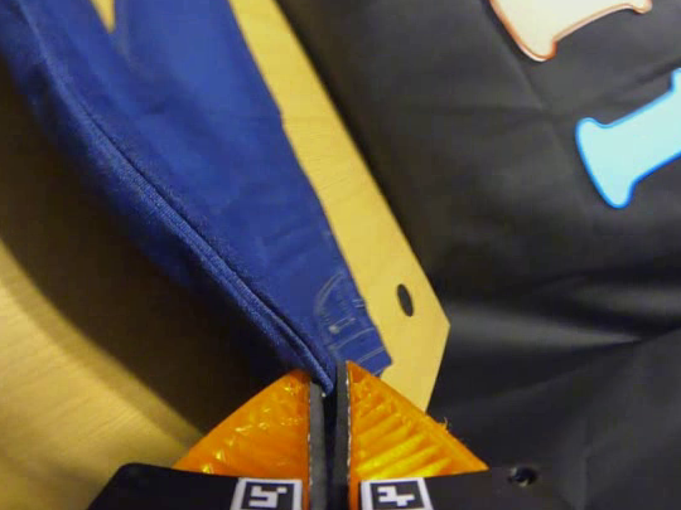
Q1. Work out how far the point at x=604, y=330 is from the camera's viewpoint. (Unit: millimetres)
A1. 708 mm

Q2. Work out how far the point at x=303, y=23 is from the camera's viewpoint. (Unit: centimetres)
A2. 62.9 cm

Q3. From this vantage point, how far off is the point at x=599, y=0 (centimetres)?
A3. 42.5 cm

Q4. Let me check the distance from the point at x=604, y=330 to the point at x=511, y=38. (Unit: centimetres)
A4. 67.0 cm

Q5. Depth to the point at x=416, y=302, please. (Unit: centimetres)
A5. 66.7 cm

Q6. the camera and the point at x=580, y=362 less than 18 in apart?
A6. no

